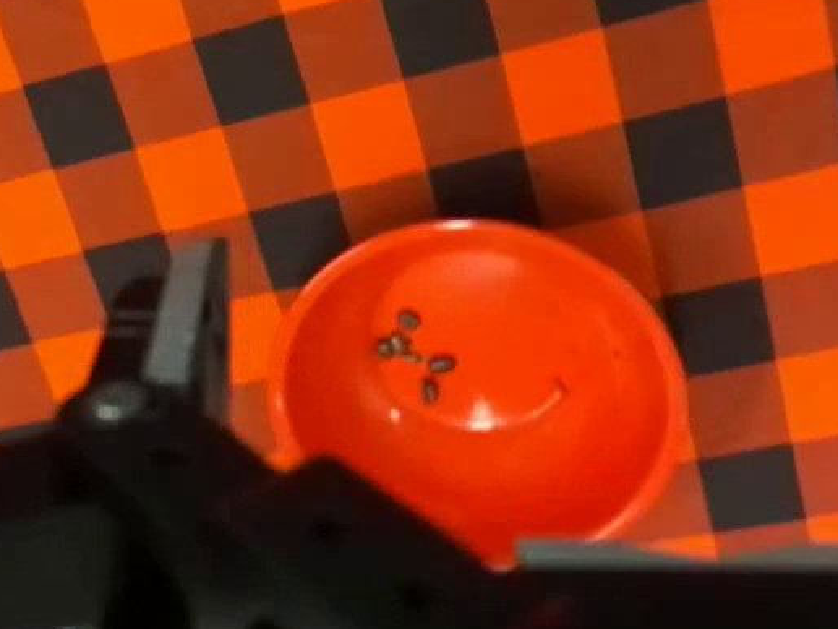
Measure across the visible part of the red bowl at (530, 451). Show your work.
Real size ≈ 15.9 cm
Edge pixels: (310, 282), (666, 479)
Size in pixels = √((666 - 310)² + (479 - 282)²) = 407 px
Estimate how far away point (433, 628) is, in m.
0.08
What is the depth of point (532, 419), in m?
0.52
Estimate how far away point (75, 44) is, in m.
0.51
